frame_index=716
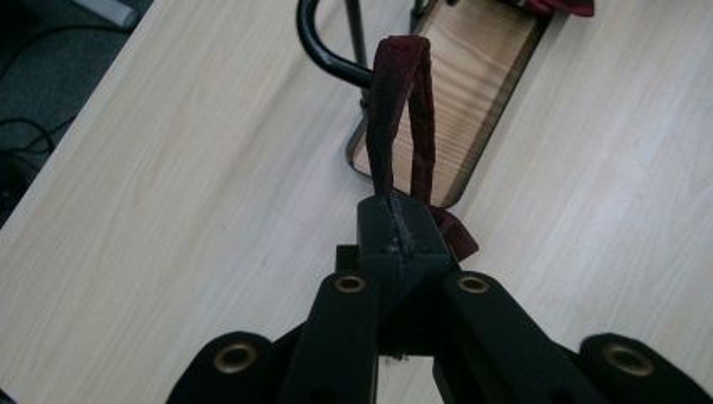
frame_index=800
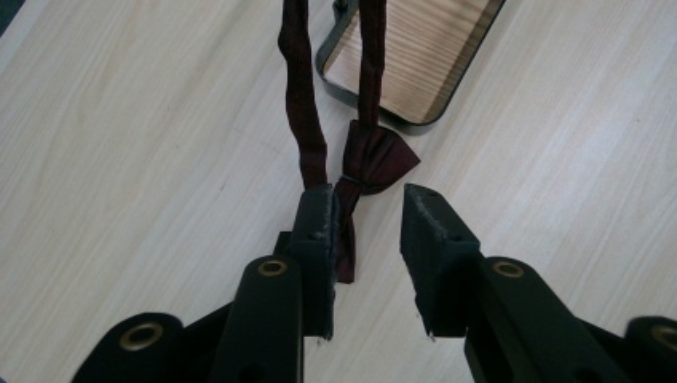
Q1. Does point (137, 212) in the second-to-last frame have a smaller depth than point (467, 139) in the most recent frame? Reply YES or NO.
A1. NO

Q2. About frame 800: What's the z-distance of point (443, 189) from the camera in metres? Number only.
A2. 0.257

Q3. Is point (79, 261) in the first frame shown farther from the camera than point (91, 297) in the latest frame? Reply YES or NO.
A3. YES

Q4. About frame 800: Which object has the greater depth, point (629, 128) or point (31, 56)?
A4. point (31, 56)

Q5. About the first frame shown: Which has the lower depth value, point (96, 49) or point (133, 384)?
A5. point (133, 384)

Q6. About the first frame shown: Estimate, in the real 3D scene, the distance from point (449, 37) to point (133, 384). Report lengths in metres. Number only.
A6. 0.411

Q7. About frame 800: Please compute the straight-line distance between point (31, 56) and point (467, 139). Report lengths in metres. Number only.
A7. 0.380

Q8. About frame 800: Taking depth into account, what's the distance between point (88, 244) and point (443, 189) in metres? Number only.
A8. 0.286

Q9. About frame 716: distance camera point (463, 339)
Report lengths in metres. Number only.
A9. 0.064

